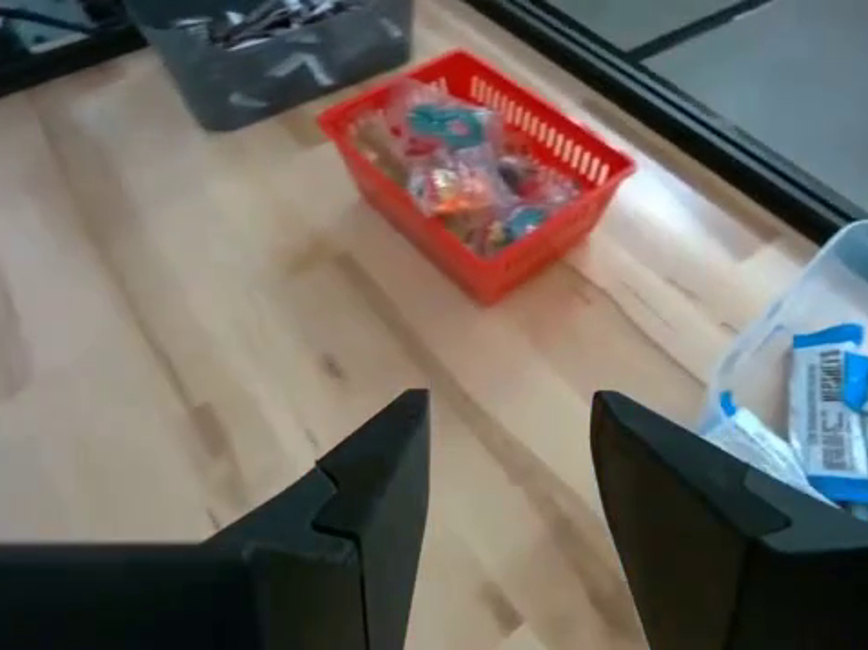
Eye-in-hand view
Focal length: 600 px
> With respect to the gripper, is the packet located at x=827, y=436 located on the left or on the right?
right
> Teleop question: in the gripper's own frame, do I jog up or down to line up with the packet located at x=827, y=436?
down
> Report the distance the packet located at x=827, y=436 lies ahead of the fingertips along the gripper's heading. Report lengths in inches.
roughly 5.1 in
